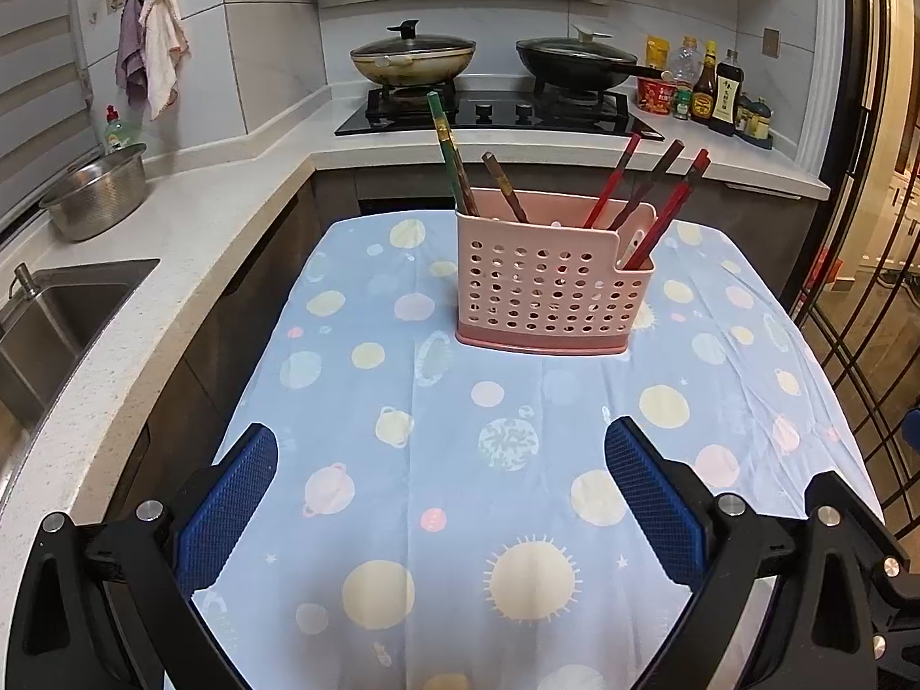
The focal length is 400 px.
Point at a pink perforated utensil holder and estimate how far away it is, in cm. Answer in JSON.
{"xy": [547, 288], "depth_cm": 34.9}
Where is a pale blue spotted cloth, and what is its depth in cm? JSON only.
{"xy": [441, 560], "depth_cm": 24.7}
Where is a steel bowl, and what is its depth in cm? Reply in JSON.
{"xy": [99, 193], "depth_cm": 54.2}
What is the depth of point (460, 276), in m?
0.369
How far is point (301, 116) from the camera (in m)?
0.968
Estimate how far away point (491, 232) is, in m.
0.325
